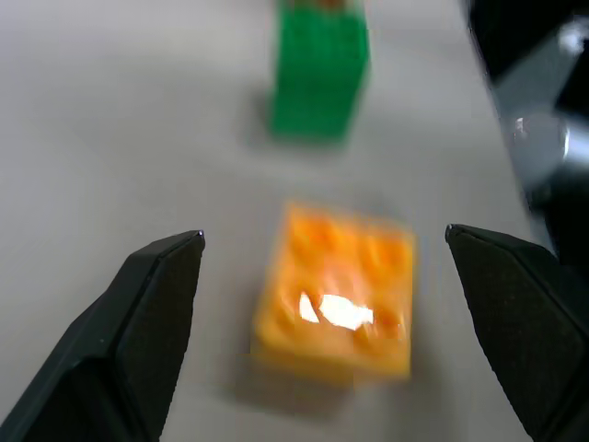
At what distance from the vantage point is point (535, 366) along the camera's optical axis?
2.53 inches

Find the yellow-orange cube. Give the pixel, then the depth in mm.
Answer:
(336,293), 88 mm

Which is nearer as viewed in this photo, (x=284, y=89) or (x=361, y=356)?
(x=361, y=356)

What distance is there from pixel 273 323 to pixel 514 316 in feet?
0.16

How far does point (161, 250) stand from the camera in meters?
0.08

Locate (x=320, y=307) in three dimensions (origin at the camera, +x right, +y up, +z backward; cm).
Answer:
(0.6, -2.1, -8.6)

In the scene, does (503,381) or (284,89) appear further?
(284,89)

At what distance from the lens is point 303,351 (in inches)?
3.24

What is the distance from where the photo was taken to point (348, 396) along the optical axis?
9.8 centimetres

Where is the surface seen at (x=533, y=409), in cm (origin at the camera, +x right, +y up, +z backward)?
(4.2, -3.4, -6.4)

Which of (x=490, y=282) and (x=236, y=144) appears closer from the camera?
(x=490, y=282)

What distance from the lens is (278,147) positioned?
0.455ft

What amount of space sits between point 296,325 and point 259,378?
0.079ft

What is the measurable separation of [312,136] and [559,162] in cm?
28.3

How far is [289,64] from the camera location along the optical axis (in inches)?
4.86

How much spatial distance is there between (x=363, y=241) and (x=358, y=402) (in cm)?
4.4

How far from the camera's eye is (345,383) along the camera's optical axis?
98 millimetres

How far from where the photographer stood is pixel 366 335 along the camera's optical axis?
8.4cm
